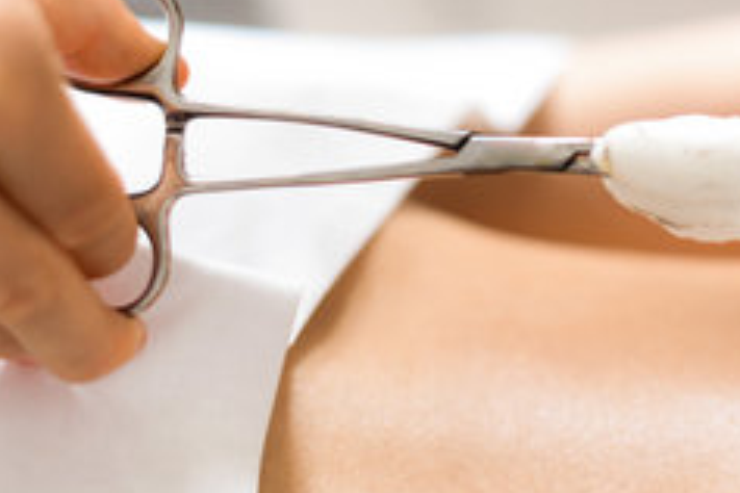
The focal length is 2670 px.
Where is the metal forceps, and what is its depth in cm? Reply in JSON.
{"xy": [195, 110], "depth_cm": 57.2}
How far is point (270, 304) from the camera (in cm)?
58.4
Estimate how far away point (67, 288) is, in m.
0.533
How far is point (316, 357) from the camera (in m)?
0.591
